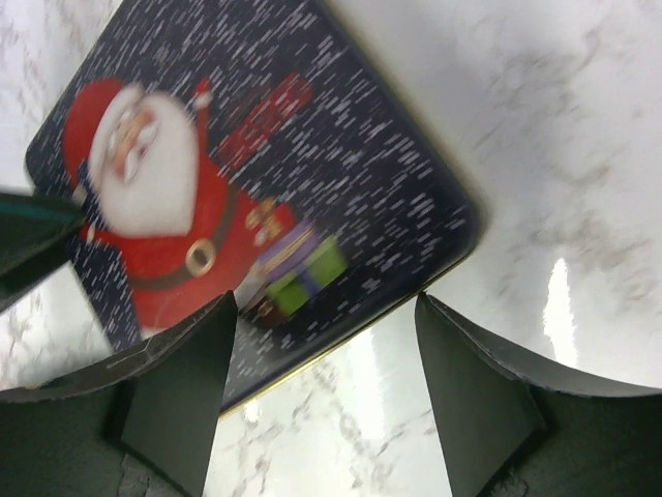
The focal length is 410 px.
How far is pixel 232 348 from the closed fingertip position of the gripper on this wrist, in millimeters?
39

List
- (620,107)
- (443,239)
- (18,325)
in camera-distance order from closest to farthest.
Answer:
(443,239), (620,107), (18,325)

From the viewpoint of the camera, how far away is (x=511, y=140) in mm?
170

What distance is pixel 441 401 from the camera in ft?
0.387

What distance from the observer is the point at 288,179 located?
140 mm

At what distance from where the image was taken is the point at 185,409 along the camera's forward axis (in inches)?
3.84

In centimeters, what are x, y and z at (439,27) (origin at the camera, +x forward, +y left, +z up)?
(17.7, -4.8, 9.8)

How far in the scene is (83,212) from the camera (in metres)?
0.187

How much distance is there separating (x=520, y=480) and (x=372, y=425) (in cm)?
15.0

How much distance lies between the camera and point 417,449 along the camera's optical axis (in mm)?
202

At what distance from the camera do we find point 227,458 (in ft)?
0.836

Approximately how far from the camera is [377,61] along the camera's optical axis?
189mm

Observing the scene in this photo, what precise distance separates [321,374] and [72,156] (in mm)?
164

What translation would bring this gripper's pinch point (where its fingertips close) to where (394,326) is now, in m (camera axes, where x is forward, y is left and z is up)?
(0.051, -0.034, -0.017)

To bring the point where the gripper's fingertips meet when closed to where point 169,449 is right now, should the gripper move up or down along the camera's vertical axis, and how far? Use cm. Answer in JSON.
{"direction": "down", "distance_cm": 2.3}

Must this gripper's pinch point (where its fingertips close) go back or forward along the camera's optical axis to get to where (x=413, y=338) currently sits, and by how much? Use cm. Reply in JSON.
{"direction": "forward", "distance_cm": 4.8}

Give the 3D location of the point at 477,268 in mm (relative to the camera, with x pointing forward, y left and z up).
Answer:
(181, -67, -9)

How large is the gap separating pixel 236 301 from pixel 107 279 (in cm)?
7.3

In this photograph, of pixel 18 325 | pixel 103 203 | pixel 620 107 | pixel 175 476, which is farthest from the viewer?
pixel 18 325

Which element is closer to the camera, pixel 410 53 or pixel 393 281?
pixel 393 281

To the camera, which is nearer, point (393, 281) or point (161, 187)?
point (393, 281)

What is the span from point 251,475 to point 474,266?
0.611 ft

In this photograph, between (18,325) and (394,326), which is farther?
(18,325)

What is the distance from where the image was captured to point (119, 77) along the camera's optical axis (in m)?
0.172

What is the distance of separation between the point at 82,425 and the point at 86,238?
6.15 inches

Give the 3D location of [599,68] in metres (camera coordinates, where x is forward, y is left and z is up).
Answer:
(0.155, -0.105, 0.070)

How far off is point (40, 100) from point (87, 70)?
5.89 inches
